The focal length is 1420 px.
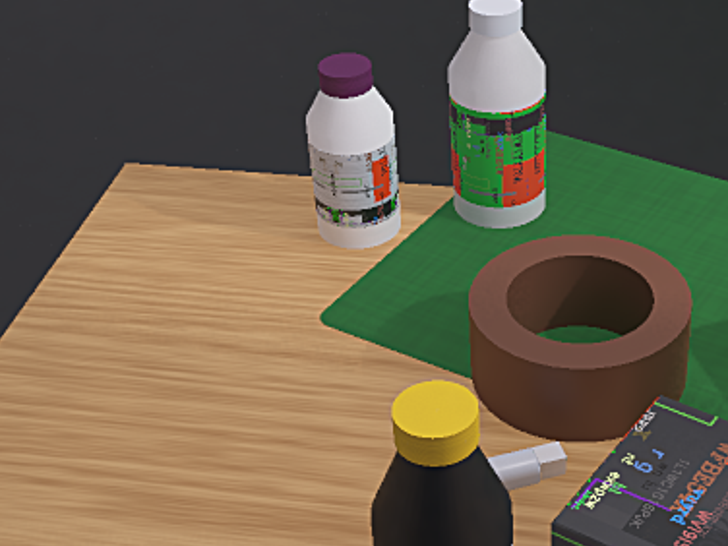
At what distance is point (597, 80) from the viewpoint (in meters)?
2.72

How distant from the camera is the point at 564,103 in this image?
2.66 meters

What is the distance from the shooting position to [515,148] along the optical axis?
832 mm

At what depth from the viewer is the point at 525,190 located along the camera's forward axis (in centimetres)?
85.2

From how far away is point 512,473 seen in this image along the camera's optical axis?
2.202 ft

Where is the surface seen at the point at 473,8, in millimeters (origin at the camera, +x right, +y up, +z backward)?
(62, 149, -805)

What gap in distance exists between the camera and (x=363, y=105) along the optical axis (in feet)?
2.67

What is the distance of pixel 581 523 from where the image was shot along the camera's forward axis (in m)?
0.56

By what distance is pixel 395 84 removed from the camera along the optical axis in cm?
276.1

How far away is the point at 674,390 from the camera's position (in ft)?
2.33
